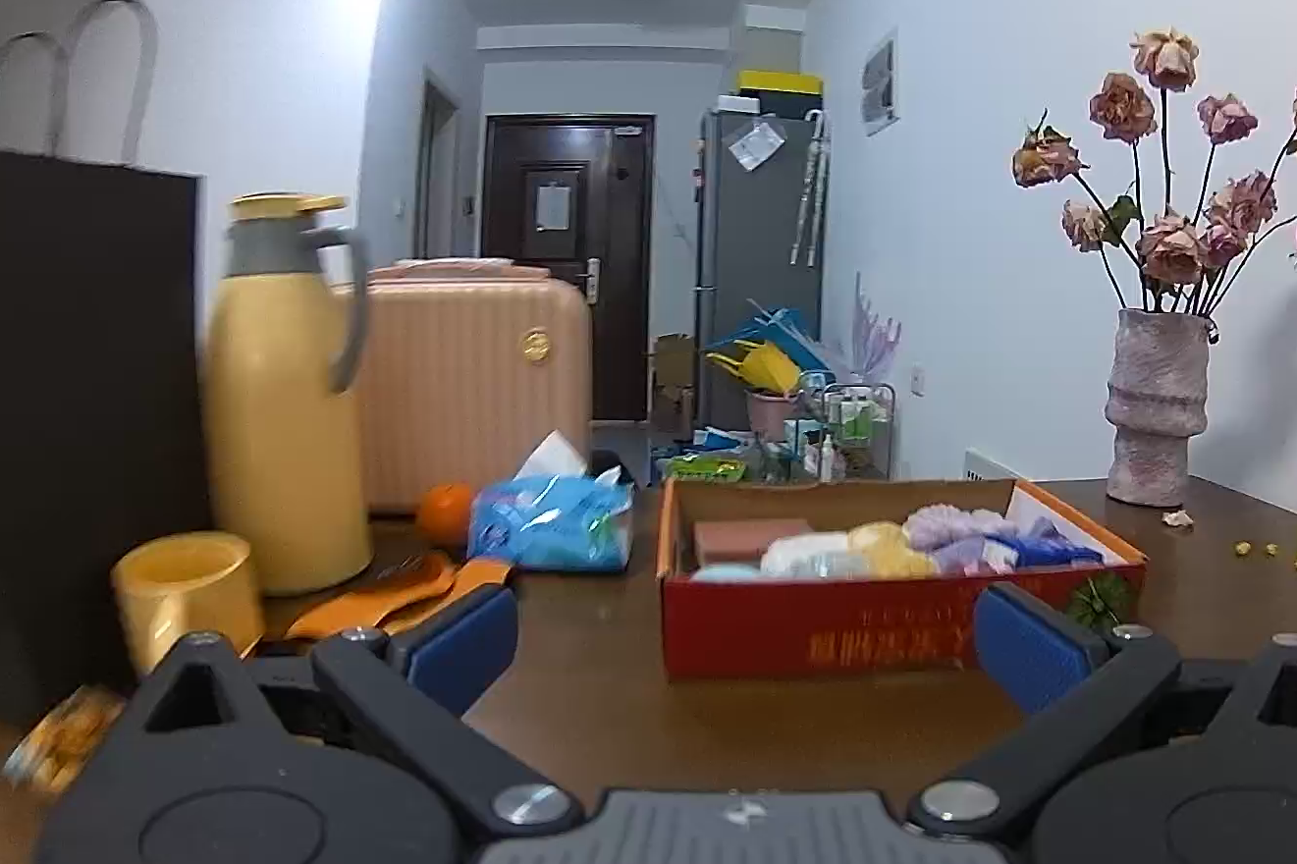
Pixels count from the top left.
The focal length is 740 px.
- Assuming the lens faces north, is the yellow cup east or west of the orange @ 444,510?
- West.
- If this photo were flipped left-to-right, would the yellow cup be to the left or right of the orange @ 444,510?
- Right.
